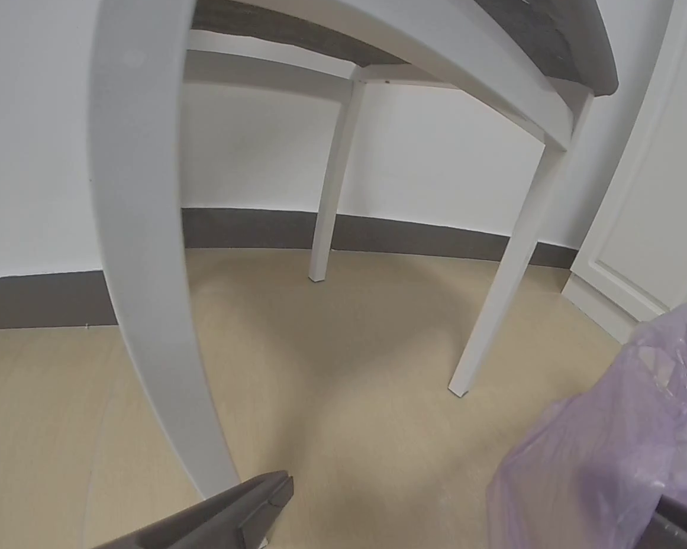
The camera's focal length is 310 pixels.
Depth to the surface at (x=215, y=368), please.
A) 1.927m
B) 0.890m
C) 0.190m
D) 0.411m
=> D
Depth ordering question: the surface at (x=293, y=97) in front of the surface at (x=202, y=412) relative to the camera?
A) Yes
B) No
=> B
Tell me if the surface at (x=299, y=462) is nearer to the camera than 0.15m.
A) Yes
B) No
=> B
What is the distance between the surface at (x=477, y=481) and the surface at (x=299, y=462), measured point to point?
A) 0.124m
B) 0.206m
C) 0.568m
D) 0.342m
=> B
